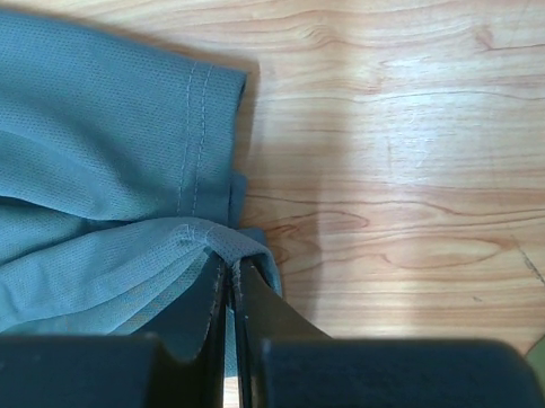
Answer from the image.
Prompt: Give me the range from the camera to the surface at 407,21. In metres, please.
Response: Approximately 0.151 m.

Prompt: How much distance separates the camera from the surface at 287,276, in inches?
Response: That's 7.9 in.

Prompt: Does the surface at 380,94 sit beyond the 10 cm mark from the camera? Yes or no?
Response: Yes.

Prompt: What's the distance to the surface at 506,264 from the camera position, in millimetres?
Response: Around 182 mm.

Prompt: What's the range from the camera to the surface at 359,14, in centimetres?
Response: 15.2 cm.

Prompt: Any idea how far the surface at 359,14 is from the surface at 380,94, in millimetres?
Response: Somewhere around 29 mm.

